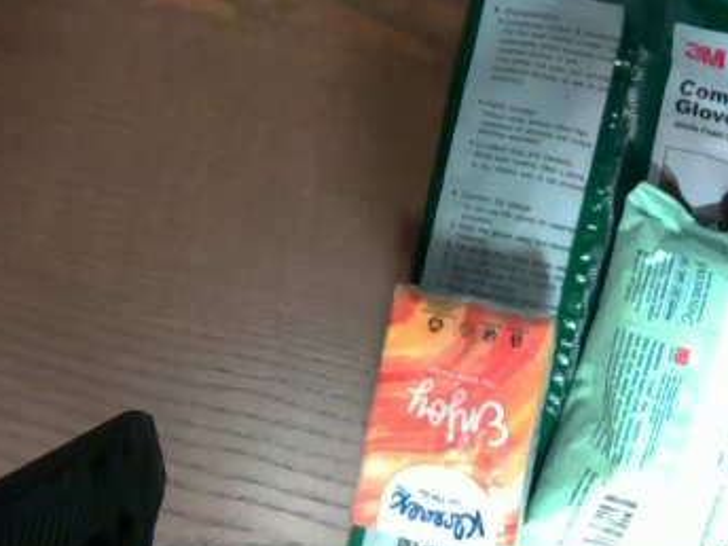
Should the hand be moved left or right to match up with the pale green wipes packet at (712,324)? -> Right
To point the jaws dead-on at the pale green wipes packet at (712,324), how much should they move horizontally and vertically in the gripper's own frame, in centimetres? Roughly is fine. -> Right: 8 centimetres, down: 5 centimetres
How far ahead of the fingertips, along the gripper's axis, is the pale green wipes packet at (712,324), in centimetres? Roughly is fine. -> 10 centimetres
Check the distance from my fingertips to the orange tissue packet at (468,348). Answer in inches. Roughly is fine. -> 4 inches
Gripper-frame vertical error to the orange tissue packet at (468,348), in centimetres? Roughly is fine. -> Down: 5 centimetres
